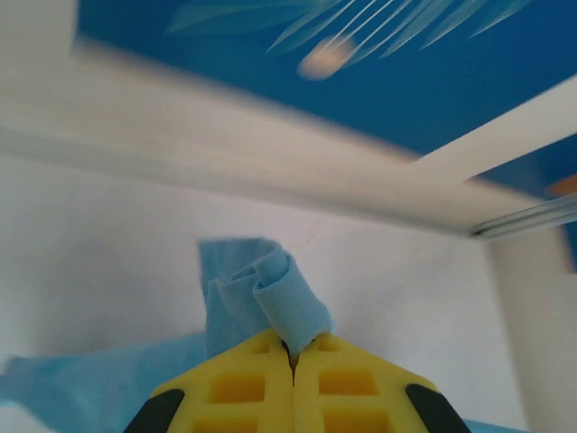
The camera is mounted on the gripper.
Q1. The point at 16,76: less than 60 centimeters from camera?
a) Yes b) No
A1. a)

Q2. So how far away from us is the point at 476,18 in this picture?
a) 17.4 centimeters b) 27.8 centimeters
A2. b)

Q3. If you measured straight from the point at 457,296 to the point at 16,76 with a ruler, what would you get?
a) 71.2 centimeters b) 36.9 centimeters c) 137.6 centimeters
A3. a)

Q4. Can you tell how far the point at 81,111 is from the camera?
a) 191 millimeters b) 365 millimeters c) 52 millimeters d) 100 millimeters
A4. b)

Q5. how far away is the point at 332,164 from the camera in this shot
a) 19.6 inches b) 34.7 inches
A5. a)

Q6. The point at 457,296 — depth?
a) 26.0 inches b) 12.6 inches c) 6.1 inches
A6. a)

